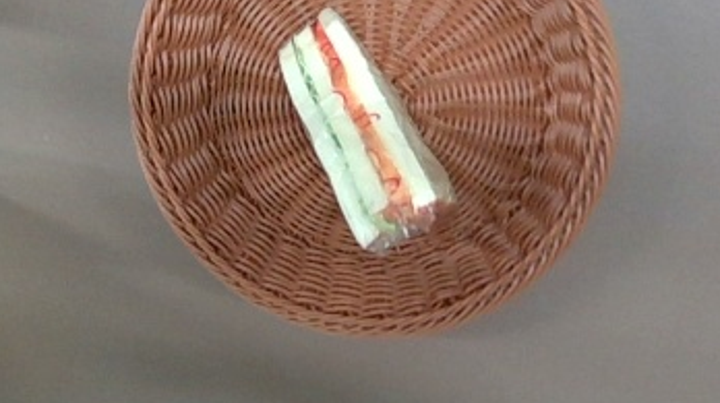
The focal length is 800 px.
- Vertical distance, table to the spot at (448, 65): 0.02 metres
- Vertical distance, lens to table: 0.53 metres
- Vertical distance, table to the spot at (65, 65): 0.00 metres
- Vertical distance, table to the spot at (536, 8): 0.02 metres
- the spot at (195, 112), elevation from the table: 0.02 metres
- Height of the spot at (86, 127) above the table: 0.00 metres
